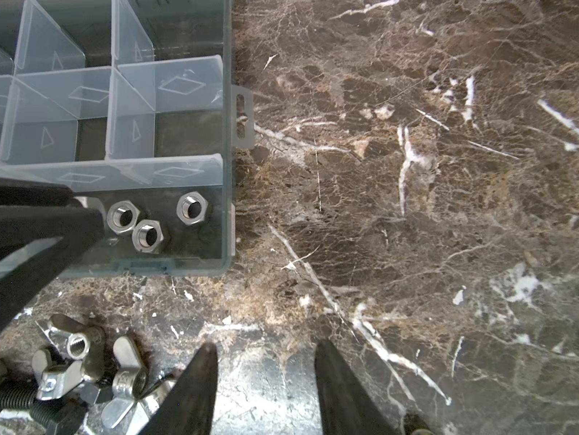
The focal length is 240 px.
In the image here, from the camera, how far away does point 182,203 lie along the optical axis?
0.184 meters

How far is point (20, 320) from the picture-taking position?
0.591 feet

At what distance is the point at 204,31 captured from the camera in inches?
8.14

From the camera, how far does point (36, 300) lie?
0.183m

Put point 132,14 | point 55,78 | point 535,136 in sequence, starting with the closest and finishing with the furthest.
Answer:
1. point 55,78
2. point 132,14
3. point 535,136

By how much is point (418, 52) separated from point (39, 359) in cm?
39.1

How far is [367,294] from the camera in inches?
7.56

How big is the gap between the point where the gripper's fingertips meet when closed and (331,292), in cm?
10.6

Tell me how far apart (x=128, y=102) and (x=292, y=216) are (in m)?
0.145

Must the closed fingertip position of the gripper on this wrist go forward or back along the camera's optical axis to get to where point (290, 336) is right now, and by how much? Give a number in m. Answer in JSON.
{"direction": "forward", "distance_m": 0.091}

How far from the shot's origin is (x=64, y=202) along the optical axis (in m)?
0.114

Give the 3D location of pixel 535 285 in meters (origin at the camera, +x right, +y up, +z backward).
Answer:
(0.178, -0.046, -0.197)

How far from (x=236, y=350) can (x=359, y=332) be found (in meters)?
0.093

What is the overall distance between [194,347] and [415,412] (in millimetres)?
164

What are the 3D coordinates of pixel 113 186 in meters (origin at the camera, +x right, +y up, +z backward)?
(-0.144, 0.023, -0.186)

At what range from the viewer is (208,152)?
205 mm

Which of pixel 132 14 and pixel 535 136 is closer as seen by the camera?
pixel 132 14

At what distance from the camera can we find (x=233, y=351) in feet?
0.599

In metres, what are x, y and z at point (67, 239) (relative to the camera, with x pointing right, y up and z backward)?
(-0.096, -0.009, -0.097)

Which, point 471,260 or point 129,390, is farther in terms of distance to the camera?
point 471,260

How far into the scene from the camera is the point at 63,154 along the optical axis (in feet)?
0.616

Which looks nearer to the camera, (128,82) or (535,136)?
(128,82)

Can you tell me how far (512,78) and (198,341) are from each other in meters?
0.326

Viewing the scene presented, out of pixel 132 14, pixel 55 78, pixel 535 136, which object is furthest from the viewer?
pixel 535 136

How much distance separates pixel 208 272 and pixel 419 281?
155 mm

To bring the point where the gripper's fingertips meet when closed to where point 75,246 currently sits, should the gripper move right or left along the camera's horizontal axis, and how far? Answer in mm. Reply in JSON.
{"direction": "left", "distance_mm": 86}

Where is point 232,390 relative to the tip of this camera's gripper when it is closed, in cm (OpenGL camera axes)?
(-3.3, -7.0, -8.4)
